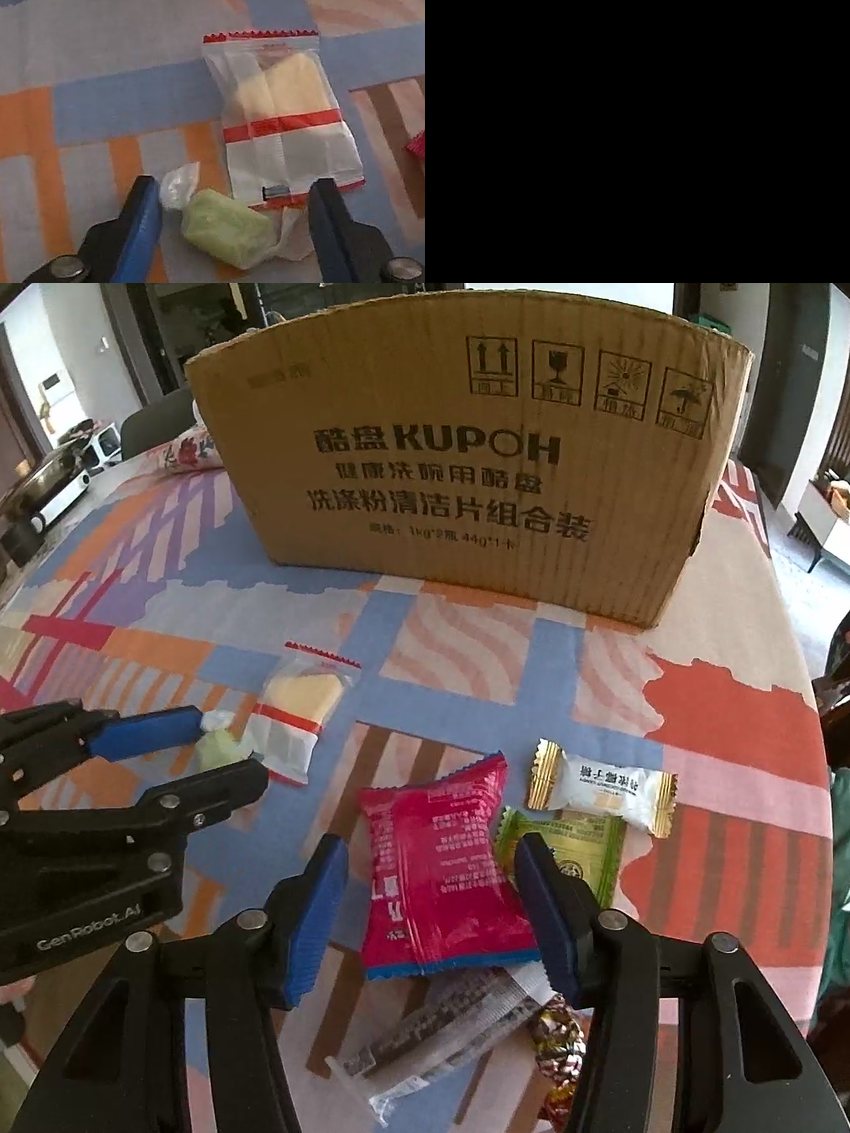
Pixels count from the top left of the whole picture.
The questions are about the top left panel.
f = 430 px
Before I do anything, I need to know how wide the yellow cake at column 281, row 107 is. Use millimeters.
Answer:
38 mm.
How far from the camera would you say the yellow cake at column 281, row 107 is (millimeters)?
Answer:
133 mm.
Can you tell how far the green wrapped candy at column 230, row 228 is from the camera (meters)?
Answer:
0.116 m.
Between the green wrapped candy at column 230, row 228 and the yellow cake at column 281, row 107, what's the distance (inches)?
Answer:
1.6 in.
